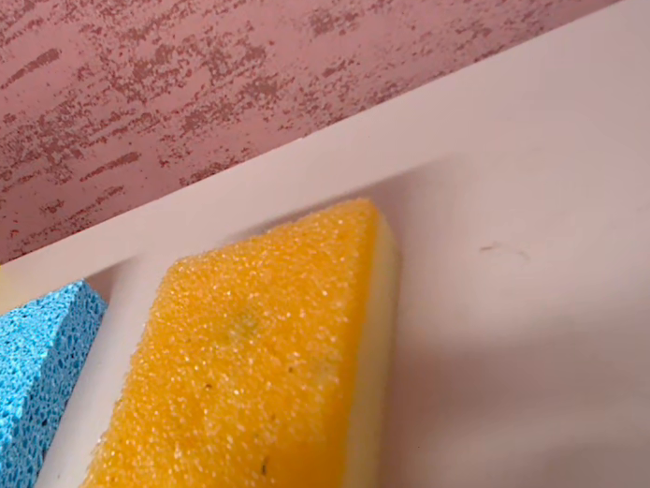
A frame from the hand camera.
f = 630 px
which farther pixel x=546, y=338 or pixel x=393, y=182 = pixel x=393, y=182
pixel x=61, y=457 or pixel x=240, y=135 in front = pixel x=61, y=457
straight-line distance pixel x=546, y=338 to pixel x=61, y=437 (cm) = 15.0
